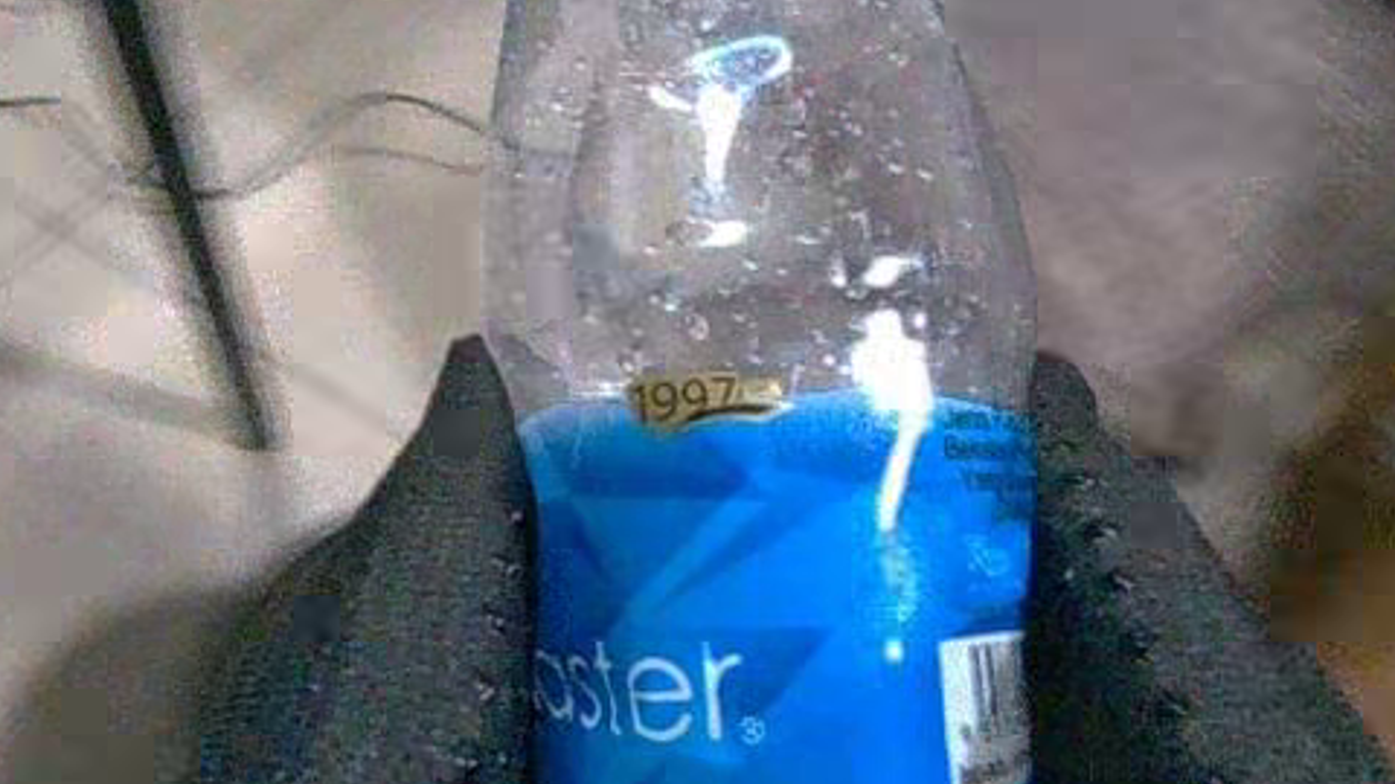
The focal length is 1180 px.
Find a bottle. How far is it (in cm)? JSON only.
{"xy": [759, 286], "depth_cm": 7.7}
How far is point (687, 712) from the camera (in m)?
0.070
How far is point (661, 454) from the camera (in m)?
0.072
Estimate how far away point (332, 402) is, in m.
0.894
